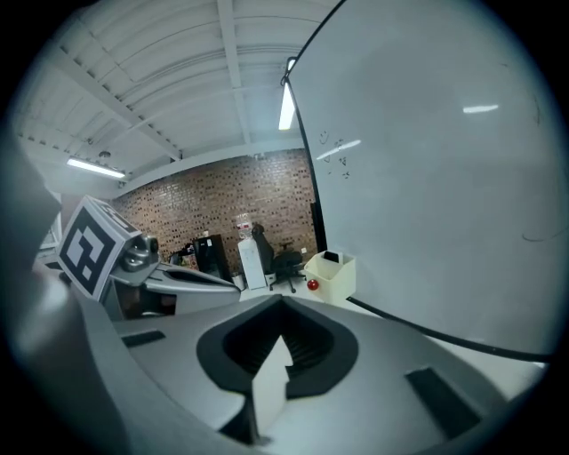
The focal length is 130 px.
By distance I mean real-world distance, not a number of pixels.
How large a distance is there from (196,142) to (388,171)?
318.2 centimetres

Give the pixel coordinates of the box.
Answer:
(331,275)

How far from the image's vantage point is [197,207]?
2357 mm

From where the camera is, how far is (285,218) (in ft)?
8.534

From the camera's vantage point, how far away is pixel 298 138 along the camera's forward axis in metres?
2.628

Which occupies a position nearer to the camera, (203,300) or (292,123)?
(203,300)

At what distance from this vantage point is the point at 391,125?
0.179 metres

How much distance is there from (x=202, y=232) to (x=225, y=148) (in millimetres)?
1748

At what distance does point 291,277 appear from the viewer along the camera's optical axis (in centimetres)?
231.4

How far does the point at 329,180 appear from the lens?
36.7 centimetres

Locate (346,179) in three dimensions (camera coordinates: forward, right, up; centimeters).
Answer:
(31.3, 15.6, 11.9)

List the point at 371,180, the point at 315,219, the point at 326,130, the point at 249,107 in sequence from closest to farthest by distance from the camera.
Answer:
the point at 371,180, the point at 326,130, the point at 315,219, the point at 249,107

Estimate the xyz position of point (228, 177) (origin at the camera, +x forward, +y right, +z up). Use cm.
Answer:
(243.0, -108.5, 94.9)

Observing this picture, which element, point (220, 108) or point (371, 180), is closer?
point (371, 180)

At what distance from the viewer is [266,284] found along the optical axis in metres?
2.195

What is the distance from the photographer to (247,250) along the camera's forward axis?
2148 millimetres

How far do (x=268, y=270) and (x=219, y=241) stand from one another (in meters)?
1.041
